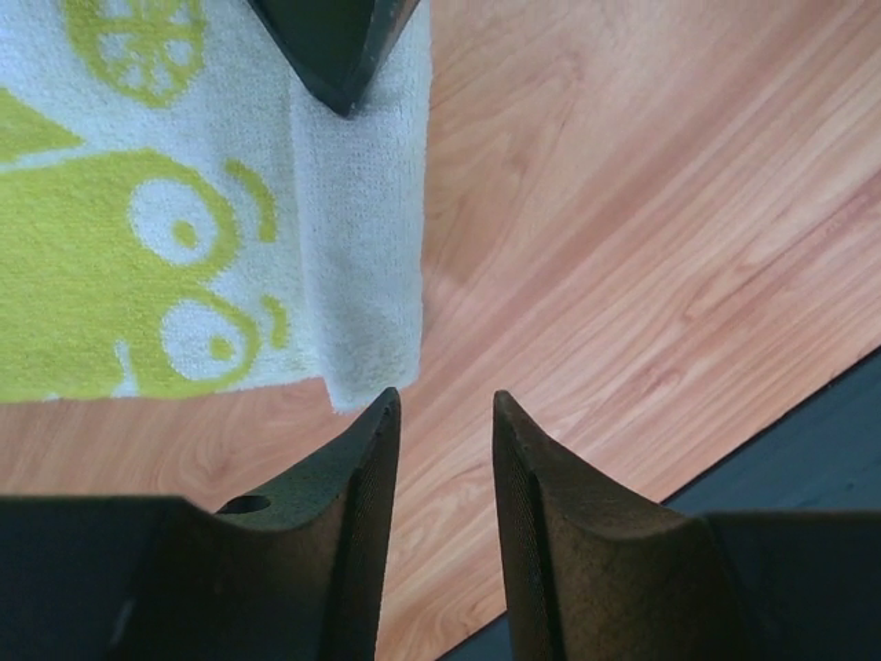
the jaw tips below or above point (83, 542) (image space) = Above.
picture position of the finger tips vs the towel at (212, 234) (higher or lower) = Lower.
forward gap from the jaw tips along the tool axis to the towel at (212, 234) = 3.2 centimetres.
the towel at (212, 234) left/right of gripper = Left.
